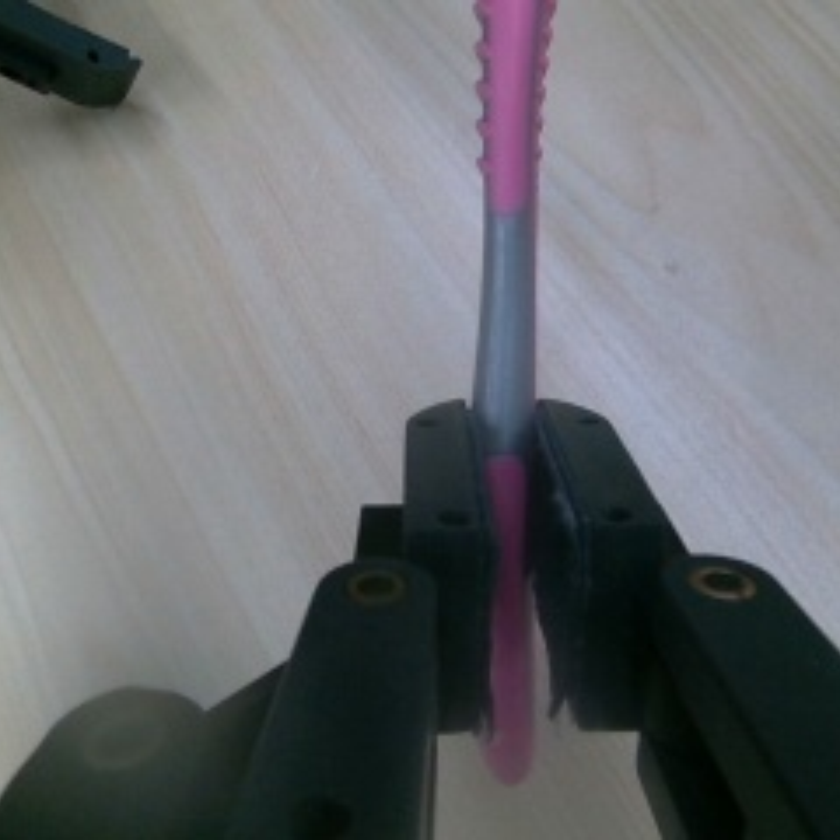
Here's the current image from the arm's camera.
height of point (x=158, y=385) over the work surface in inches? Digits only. 0.0
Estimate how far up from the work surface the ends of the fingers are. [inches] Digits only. 2.3
